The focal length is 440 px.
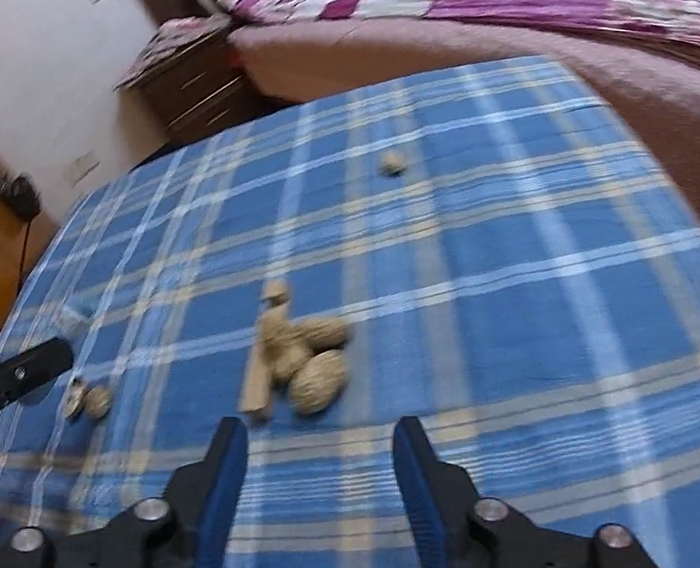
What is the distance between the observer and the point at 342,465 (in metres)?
0.158

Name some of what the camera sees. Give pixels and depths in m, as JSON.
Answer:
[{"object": "peanuts", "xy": [311, 372], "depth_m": 0.176}]

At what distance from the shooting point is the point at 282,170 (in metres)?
0.329

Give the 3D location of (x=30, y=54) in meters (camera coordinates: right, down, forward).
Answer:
(-1.329, -1.033, 1.291)

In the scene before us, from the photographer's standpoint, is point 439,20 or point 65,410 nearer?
point 65,410

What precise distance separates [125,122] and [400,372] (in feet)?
6.552

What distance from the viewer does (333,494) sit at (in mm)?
151

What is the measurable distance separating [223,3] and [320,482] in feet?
6.404

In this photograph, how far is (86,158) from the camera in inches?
65.48

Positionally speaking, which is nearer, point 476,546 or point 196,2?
point 476,546

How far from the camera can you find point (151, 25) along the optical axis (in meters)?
1.549

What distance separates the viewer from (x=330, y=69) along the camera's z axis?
1.124m

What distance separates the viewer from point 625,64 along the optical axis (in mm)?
500

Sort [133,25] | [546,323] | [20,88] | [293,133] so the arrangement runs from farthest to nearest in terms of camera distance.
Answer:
[133,25], [20,88], [293,133], [546,323]

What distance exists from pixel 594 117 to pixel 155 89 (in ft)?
5.291

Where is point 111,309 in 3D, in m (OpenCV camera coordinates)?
(-0.175, 0.016, 0.286)

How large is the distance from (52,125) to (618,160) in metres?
2.042

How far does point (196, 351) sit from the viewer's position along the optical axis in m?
0.226
